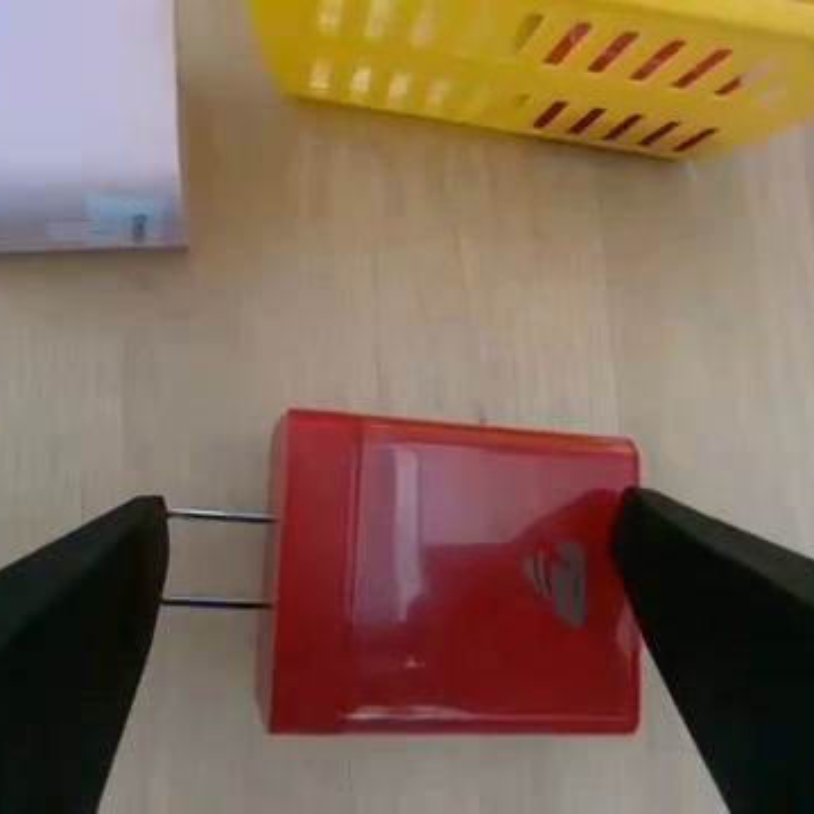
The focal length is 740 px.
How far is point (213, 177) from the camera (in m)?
0.13
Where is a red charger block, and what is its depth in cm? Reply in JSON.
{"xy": [448, 625], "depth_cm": 10.1}
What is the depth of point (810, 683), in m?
0.07
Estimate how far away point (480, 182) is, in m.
0.14
